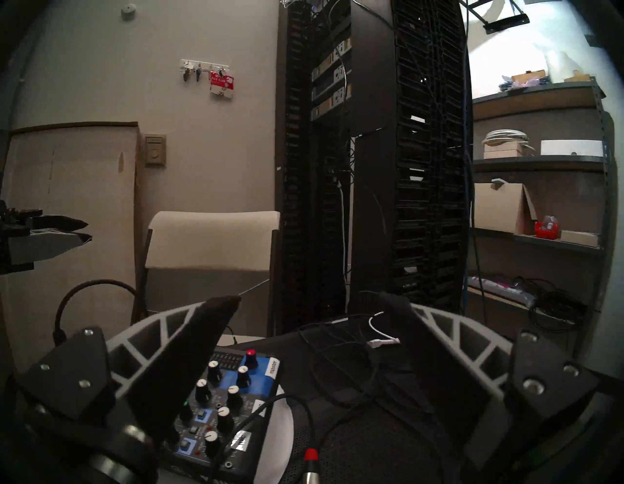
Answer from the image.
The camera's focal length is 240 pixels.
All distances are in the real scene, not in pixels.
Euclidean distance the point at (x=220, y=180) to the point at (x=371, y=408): 105 centimetres
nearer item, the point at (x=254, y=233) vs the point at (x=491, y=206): the point at (x=254, y=233)
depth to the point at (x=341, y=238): 124 centimetres
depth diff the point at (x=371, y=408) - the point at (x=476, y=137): -108 centimetres
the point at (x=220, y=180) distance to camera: 107 centimetres
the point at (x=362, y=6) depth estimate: 49 centimetres
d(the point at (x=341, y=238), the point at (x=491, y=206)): 79 centimetres
